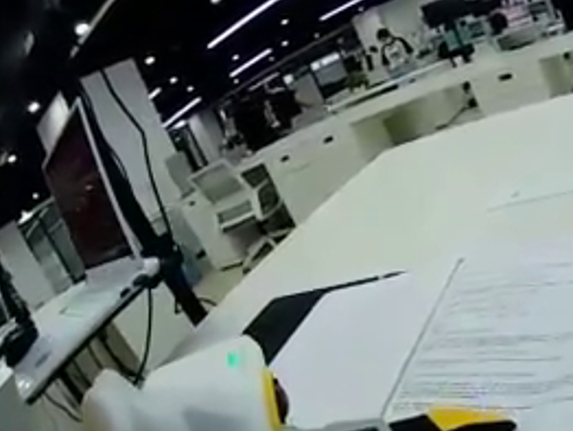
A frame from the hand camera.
[INFO] point 525,182 distance from viewpoint: 54 cm.
[INFO] real distance point 455,55 to point 525,182: 537 cm.
[INFO] farther from lens, point 125,79 or point 294,182: Point 125,79.
